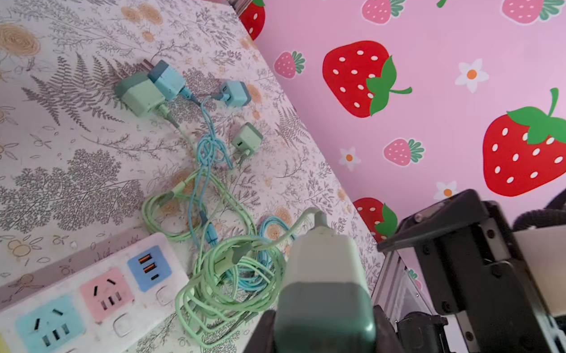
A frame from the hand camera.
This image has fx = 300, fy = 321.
Query: Depth estimate for point (x=509, y=94), please. Report lengths in millimetres.
Result: 548 millimetres
Query: How far into the scene is point (x=511, y=41), counting from the camera? Report lengths in millimetres.
Result: 518 millimetres
Query: Compare the depth of point (x=72, y=137) and point (x=153, y=3); which is closer to the camera?
Result: point (x=72, y=137)
Query: Please compute the straight-line distance between point (x=153, y=3) and point (x=509, y=94). Report lengths in millimetres.
Result: 703 millimetres
Query: Estimate depth: point (x=289, y=313). Report lengths in millimetres.
Result: 83 millimetres
Query: What distance is there between point (x=121, y=216) and point (x=289, y=313)? Report lengths in millimetres.
Result: 344 millimetres
